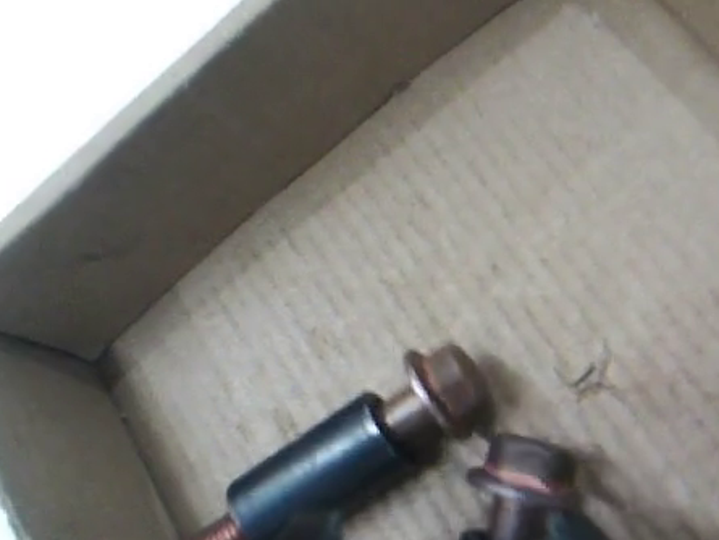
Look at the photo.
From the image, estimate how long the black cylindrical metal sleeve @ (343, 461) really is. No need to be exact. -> 0.03 m.
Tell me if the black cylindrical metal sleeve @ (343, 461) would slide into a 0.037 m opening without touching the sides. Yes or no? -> Yes.
